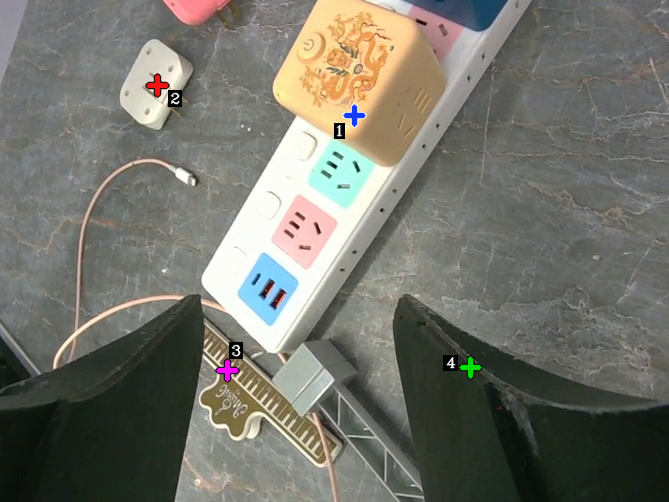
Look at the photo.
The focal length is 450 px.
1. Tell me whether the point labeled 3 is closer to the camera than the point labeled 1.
Nope
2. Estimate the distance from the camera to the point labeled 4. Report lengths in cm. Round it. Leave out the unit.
9
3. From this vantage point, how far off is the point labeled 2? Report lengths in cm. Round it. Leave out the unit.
36
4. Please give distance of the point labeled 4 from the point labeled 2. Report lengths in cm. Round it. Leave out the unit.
36
